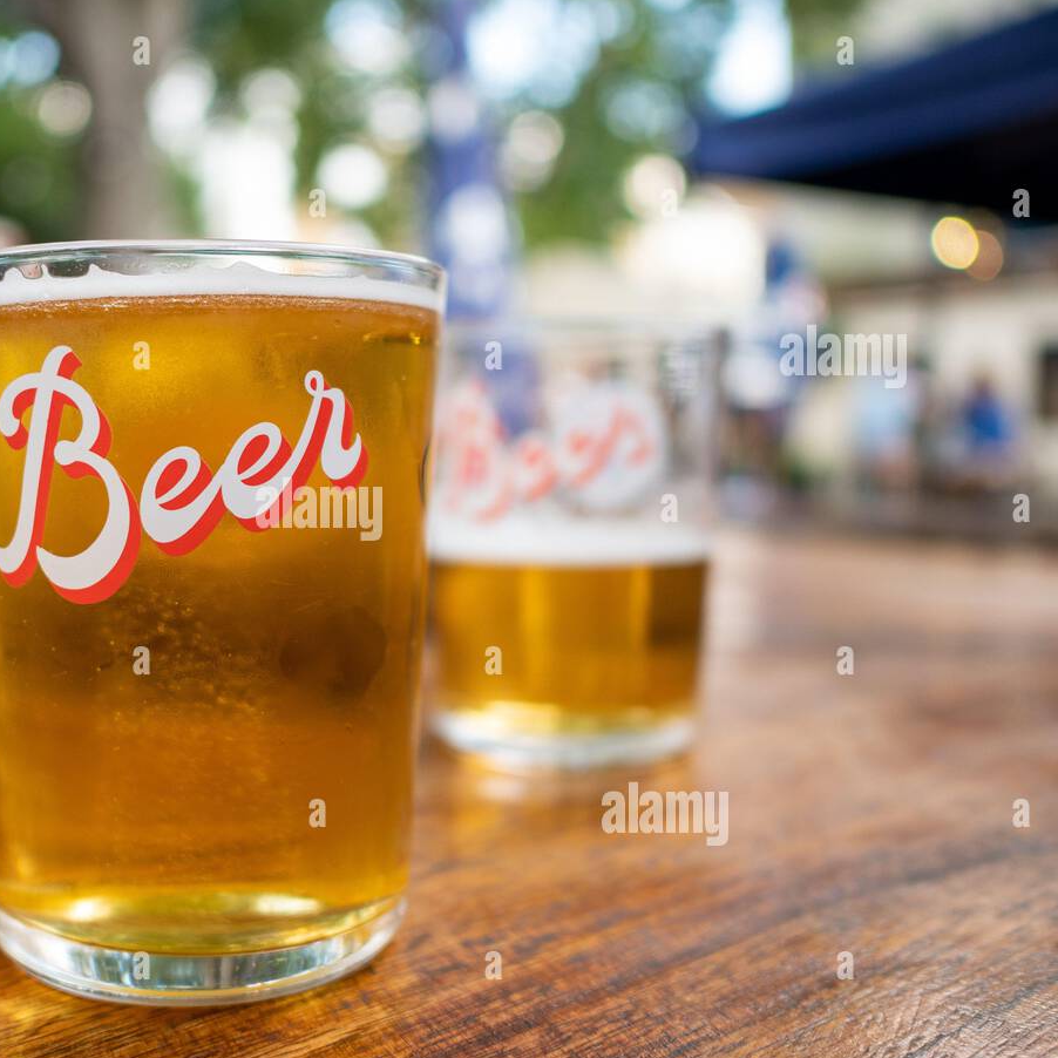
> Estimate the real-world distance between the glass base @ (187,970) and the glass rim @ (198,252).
119 mm
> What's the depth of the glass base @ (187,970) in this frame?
287 mm
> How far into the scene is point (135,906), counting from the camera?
292 mm
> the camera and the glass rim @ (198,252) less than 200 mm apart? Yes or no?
no
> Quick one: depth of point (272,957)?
292 mm
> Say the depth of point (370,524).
308 mm
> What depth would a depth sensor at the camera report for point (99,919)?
293 mm
